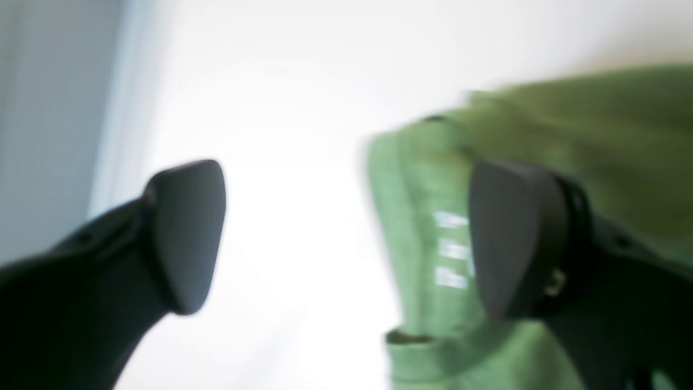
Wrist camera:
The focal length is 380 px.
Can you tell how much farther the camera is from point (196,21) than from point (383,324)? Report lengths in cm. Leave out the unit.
14.1
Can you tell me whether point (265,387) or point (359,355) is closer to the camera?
point (359,355)
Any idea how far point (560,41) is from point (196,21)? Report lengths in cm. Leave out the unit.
32.5
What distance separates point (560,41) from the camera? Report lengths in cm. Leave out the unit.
17.0
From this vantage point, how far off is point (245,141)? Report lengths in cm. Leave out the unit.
31.2
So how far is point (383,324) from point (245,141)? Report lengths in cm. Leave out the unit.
18.4
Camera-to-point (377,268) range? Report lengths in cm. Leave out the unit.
22.8
